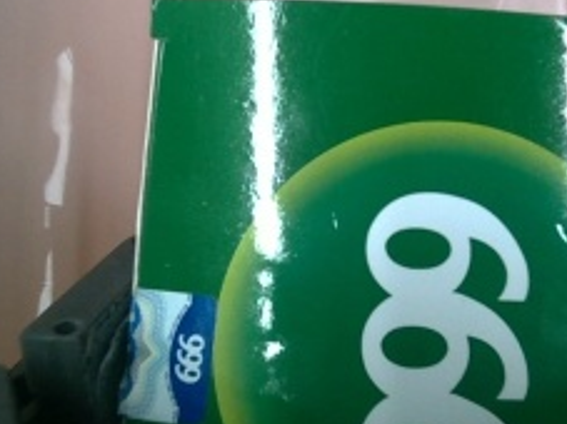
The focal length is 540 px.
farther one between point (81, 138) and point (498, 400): point (81, 138)
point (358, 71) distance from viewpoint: 75 millimeters
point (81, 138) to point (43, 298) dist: 65 millimeters
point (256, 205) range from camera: 75 millimeters
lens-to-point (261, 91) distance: 76 millimeters
